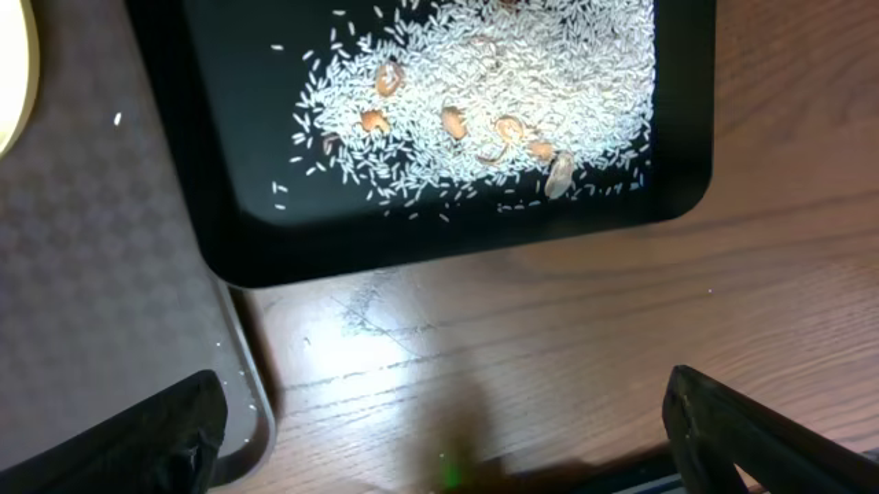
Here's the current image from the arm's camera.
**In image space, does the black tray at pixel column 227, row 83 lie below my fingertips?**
no

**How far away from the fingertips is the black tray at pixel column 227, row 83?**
22.0 cm

